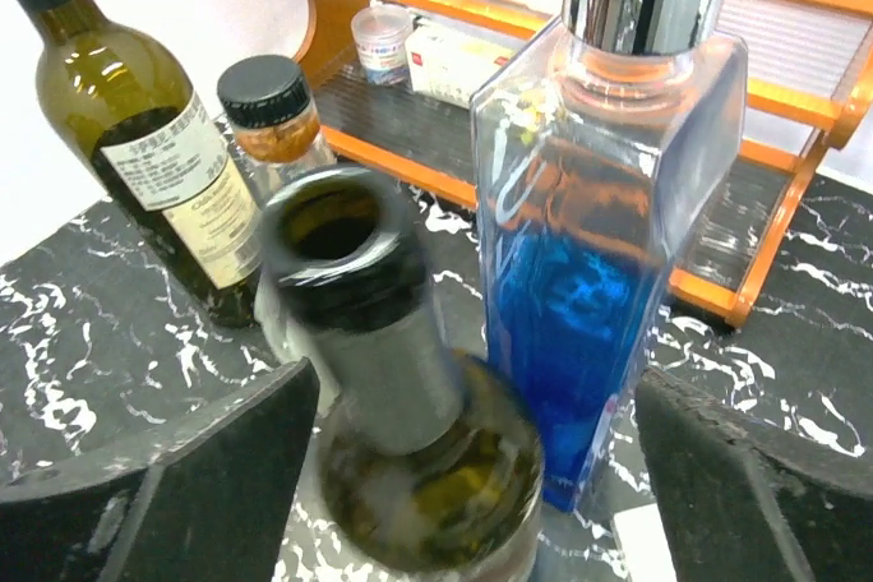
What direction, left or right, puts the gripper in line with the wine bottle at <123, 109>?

left

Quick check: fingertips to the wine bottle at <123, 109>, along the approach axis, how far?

17.7 centimetres

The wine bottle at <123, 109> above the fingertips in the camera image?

yes

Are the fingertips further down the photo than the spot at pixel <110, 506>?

no

